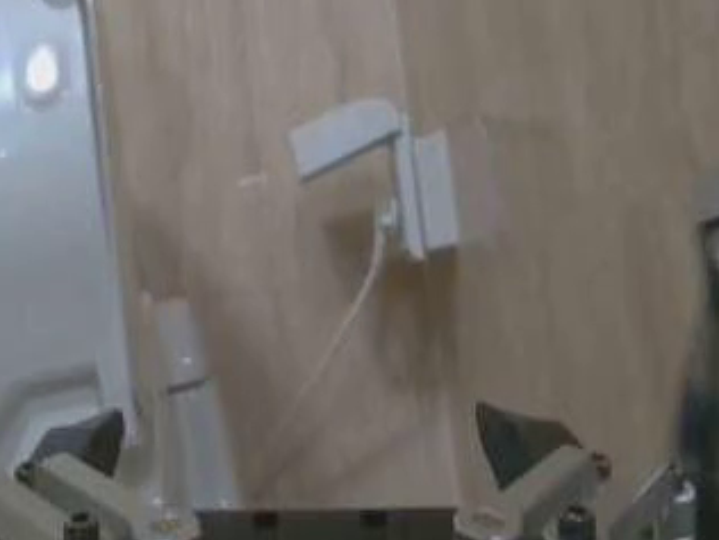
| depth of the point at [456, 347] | 79 centimeters |
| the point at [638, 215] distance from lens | 39 centimeters |
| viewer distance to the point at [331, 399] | 87 centimeters |
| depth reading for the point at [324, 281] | 88 centimeters |
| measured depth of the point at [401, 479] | 86 centimeters |
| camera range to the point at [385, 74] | 90 centimeters |
